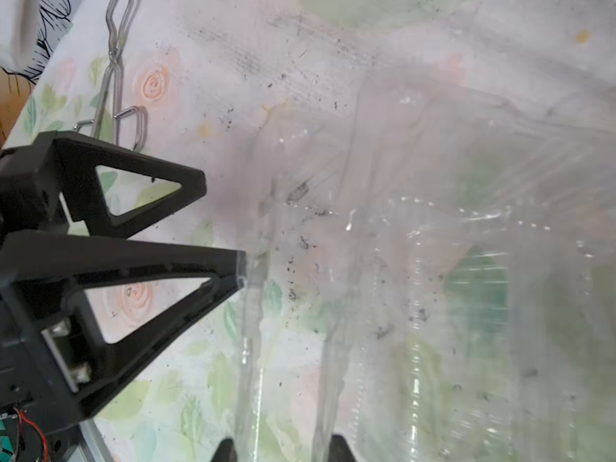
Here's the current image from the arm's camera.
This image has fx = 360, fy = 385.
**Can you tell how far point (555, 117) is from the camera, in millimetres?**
Approximately 199 millimetres.

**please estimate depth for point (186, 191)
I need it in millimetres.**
Approximately 221 millimetres.

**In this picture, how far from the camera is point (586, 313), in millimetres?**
Approximately 179 millimetres.

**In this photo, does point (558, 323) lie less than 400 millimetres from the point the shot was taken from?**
Yes.

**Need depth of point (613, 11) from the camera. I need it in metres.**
Approximately 0.199 metres.

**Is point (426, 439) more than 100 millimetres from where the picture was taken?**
Yes.

